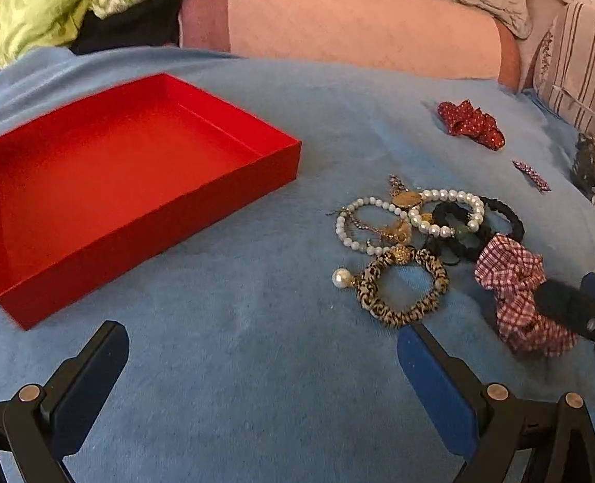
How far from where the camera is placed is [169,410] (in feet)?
0.447

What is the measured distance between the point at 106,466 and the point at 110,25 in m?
0.724

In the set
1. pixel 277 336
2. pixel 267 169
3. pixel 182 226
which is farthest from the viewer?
pixel 267 169

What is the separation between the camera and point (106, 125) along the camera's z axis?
0.307 metres

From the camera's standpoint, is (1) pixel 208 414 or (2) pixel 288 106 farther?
(2) pixel 288 106

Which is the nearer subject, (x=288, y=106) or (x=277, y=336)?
(x=277, y=336)

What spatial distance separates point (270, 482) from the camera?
11.8 centimetres

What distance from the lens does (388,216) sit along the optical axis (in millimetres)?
246

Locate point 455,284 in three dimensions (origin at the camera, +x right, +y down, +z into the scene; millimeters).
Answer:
(109, 30, 199)

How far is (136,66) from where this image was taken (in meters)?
0.439

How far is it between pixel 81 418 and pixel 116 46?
701 millimetres

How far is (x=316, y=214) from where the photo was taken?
0.241 m

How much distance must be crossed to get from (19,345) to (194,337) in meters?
0.124

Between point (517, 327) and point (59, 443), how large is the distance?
22.1 centimetres

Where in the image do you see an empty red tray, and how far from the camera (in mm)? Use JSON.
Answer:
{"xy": [111, 176], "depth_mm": 251}

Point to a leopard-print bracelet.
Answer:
[403, 295]

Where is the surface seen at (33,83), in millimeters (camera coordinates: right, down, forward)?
(-497, -305, 395)

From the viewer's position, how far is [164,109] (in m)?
0.343

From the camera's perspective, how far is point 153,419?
13.1cm
